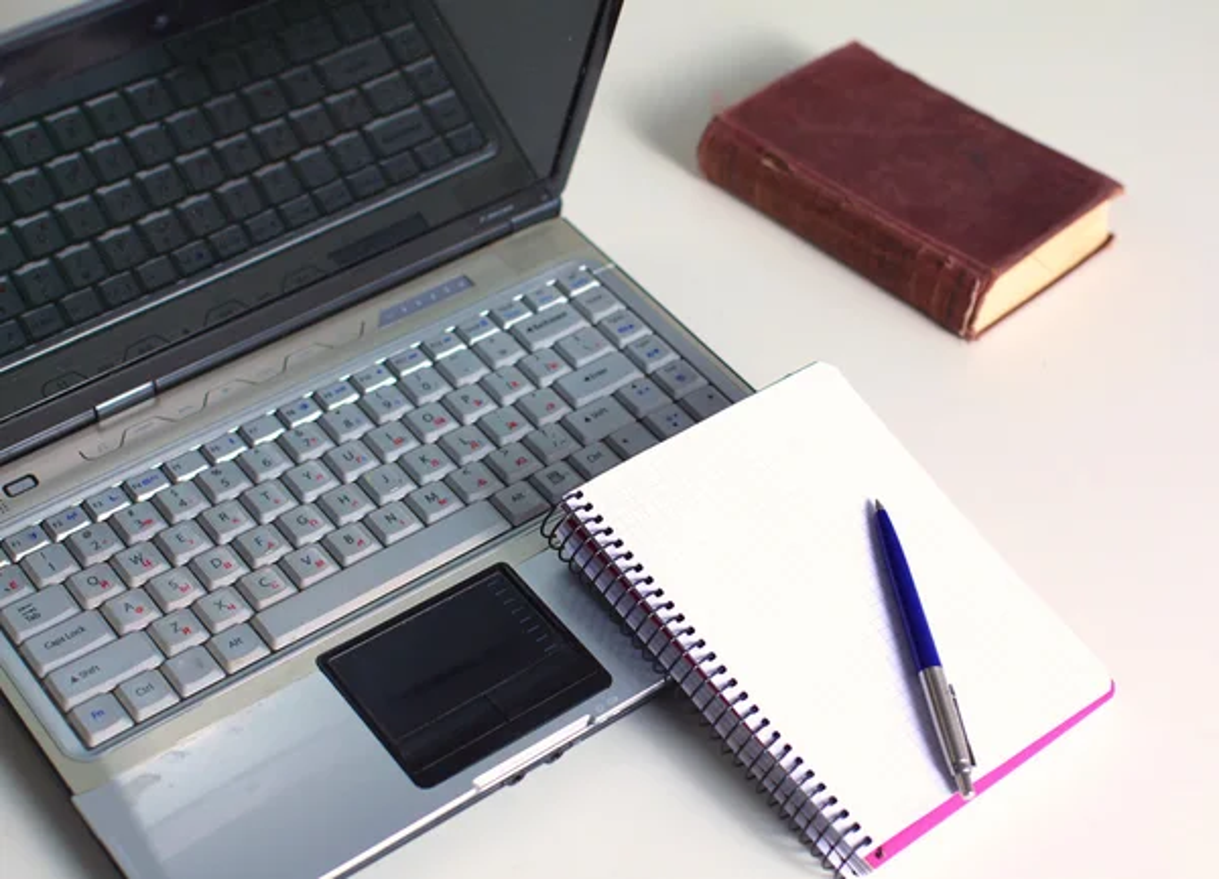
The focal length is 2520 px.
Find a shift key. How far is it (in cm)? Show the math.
Pixel: (102, 668)
Endpoints: (51, 693), (155, 646)
Apparent size = sqrt((155 - 51)^2 + (693 - 646)^2) = 114 px
Physical size: about 4.2 cm
Depth = focal length * physical size / apparent size = 2520 * 4.2 / 114 = 92.8 cm
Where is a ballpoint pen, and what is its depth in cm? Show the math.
Pixel: (927, 660)
Endpoints: (876, 502), (970, 796)
Apparent size = sqrt((970 - 876)^2 + (796 - 502)^2) = 309 px
Physical size: about 11.6 cm
Depth = focal length * physical size / apparent size = 2520 * 11.6 / 309 = 94.6 cm
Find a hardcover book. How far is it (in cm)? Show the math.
Pixel: (911, 185)
Endpoints: (716, 116), (1089, 254)
Apparent size = sqrt((1089 - 716)^2 + (254 - 116)^2) = 398 px
Physical size: about 18.4 cm
Depth = focal length * physical size / apparent size = 2520 * 18.4 / 398 = 116.5 cm
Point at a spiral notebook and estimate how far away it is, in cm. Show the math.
Pixel: (823, 612)
Endpoints: (636, 457), (1006, 774)
Apparent size = sqrt((1006 - 636)^2 + (774 - 457)^2) = 487 px
Physical size: about 18.7 cm
Depth = focal length * physical size / apparent size = 2520 * 18.7 / 487 = 96.8 cm
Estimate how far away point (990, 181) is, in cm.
116.0
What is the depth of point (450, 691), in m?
0.957
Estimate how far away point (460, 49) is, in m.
1.011
